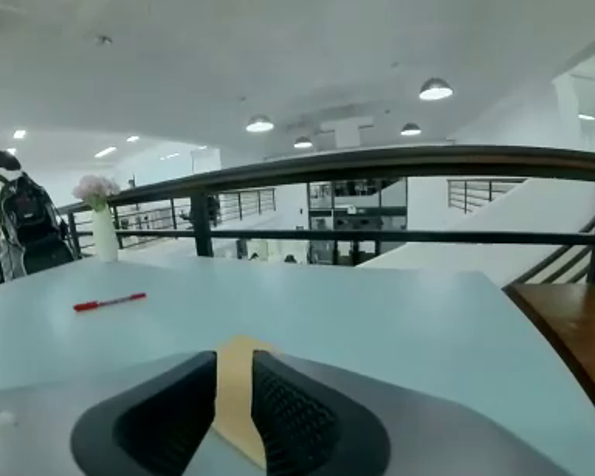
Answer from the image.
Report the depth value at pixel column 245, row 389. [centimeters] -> 20.0 cm
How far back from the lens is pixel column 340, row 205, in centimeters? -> 829.4 cm
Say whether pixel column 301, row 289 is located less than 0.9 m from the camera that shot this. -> yep
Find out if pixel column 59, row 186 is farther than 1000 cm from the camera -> nope
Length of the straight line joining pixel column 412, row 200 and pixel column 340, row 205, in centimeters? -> 235.9 cm
